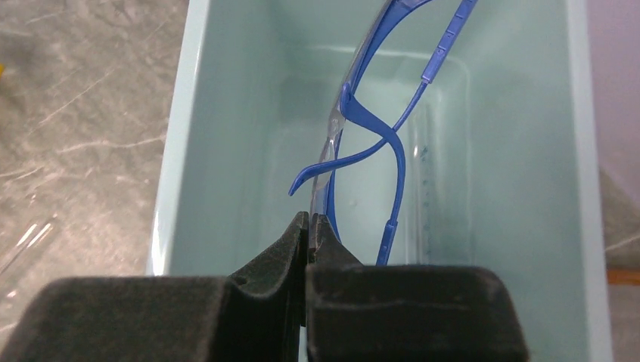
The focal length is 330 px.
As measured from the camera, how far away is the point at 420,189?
0.966 ft

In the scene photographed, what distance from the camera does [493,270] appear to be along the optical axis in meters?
0.217

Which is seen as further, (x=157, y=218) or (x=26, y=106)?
(x=26, y=106)

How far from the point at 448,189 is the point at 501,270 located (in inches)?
3.45

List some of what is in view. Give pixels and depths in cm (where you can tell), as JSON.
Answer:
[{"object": "blue-framed goggles", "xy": [361, 131]}, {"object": "pale teal bin", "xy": [175, 159], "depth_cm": 15.7}]

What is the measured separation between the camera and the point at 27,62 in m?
0.317

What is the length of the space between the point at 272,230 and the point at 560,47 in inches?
9.46

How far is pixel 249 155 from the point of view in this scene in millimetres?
255

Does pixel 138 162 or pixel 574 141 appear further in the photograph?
pixel 138 162

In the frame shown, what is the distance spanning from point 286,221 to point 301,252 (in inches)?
7.61

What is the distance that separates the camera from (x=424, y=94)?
12.10 inches

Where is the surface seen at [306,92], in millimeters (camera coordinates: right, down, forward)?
(-13, -85, 314)

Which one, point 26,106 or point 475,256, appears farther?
point 26,106

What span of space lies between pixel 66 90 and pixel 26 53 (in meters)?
0.056

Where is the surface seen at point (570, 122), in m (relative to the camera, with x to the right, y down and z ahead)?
(0.131, -0.031, 0.167)

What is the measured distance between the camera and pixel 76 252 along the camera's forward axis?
0.949 ft

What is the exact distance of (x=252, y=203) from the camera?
0.276 metres

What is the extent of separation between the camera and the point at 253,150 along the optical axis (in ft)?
0.873
